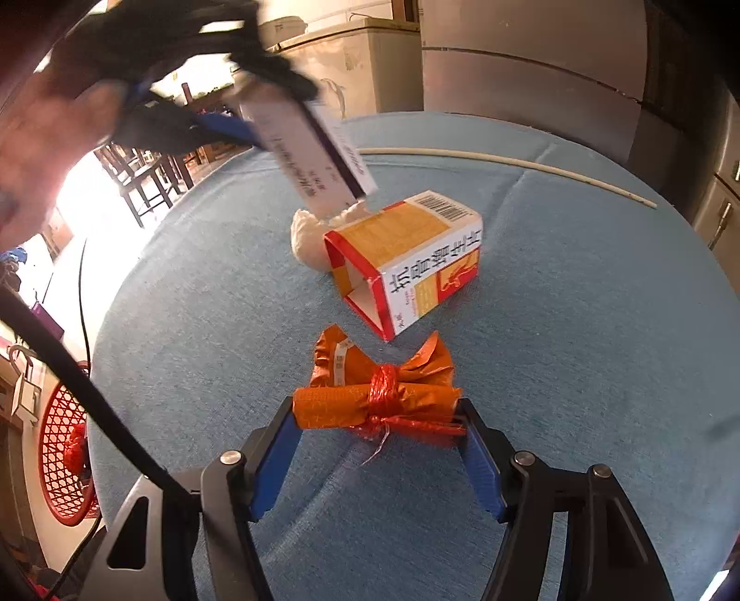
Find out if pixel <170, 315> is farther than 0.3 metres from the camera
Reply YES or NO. NO
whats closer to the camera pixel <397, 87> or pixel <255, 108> pixel <255, 108>
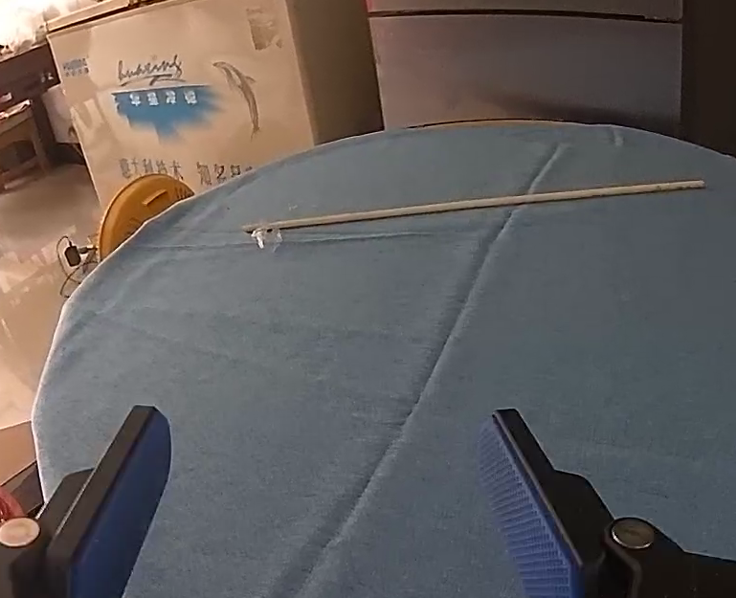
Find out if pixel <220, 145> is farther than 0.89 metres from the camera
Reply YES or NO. YES
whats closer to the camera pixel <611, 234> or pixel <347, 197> pixel <611, 234>
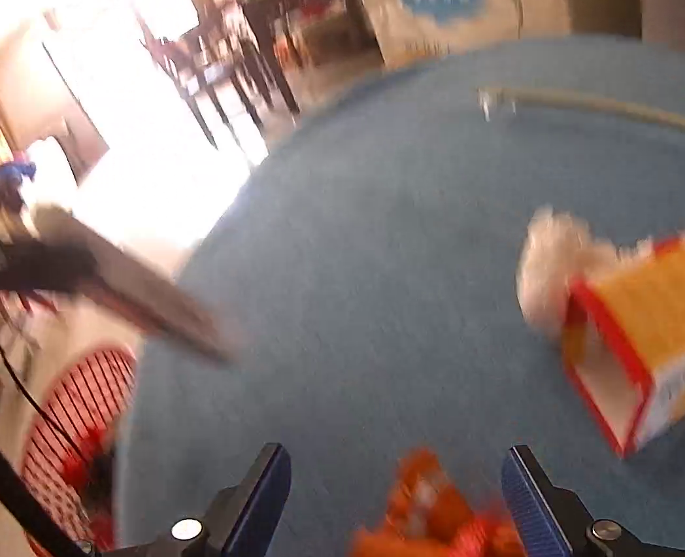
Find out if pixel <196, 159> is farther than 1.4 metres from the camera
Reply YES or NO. YES
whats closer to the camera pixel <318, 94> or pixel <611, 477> pixel <611, 477>
